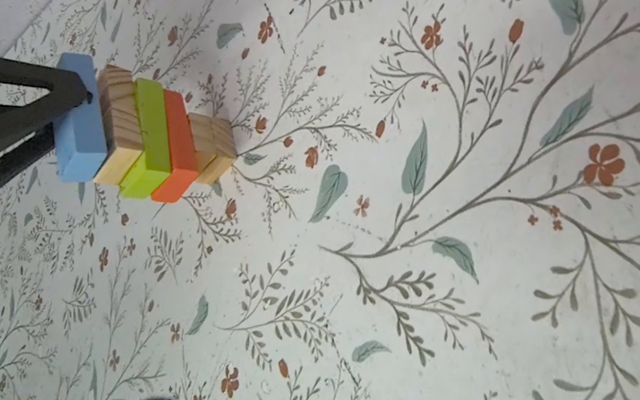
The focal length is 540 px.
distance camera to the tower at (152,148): 33 centimetres
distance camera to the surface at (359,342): 27 centimetres
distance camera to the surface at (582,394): 18 centimetres
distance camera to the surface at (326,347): 29 centimetres
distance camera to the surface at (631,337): 17 centimetres
